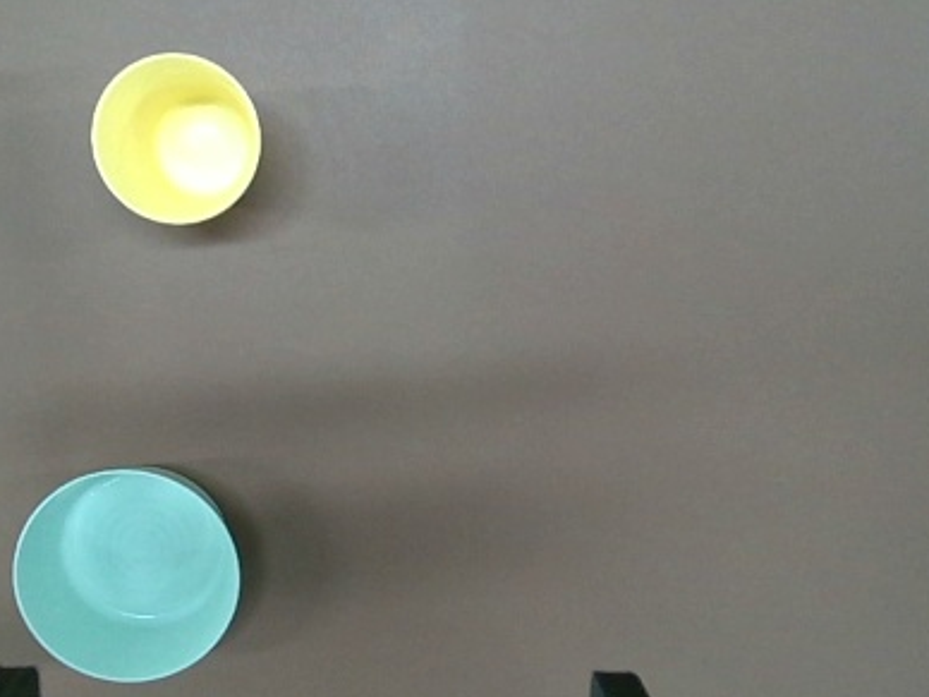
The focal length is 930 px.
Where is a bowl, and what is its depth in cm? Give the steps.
Pixel: (128, 576)
Endpoints: (13, 574), (240, 574)
Span in pixels = 240 - 13 = 227 px
Physical span ≈ 11.9 cm
Depth = focal length * physical span / span in pixels = 930 * 11.9 / 227 = 48.8 cm
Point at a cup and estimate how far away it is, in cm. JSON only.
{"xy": [178, 142], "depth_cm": 48.9}
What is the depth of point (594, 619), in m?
0.56
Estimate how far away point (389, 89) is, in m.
0.51
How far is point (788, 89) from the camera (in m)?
0.51
